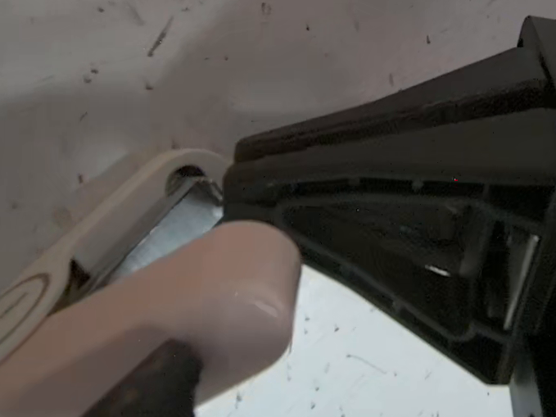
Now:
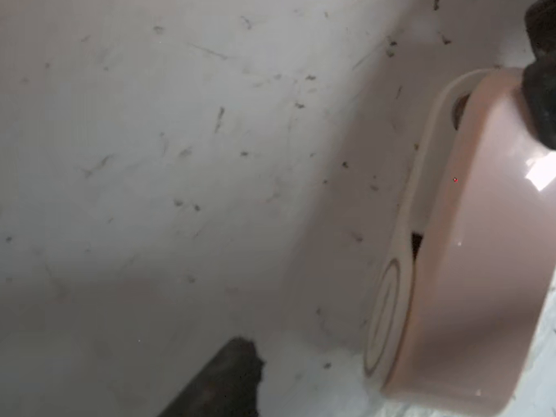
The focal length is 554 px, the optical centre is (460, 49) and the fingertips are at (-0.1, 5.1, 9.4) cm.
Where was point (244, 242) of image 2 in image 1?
out of view
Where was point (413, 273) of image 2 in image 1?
[60, 301]
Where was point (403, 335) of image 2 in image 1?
[13, 352]
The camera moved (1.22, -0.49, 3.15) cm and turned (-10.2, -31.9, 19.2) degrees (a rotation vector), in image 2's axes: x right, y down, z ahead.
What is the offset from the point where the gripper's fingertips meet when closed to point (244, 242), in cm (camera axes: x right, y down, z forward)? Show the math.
Same point in image 1: out of view, so can't triangulate
Estimated depth ≈ 12.0 cm
Right of the camera ≈ -4.7 cm
Down from the camera ≈ 3.9 cm
Offset = (right, down, depth) − fingertips = (-4.7, 3.9, 12.0) − (-0.1, 5.1, 9.4) = (-4.6, -1.2, 2.6) cm
Between the fingers? no
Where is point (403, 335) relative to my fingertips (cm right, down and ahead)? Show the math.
Same point in image 1: (13, 352)
Lens distortion: small
Corrected for the turn = (13, 352) rotated by (10.2, 31.9, -19.2) degrees = (477, 245)
Shift in y = 245 − 335 = -90 px
Pixels from centre = 245 − 49 = 196 px
Depth = (focal length × move down − pixels from centre × move ahead) / shift = (554 × (-0.49) − 196 × 3.15) / (-90) = (-271.46 − 617.4) / (-90) = -888.86 / (-90) = 9.9 cm
Right of the camera ≈ -1.0 cm
Down from the camera ≈ 4.8 cm
Offset = (right, down, depth) − fingertips = (-1.0, 4.8, 9.9) − (-0.1, 5.1, 9.4) = (-0.9, -0.3, 0.5) cm
Between the fingers? maybe
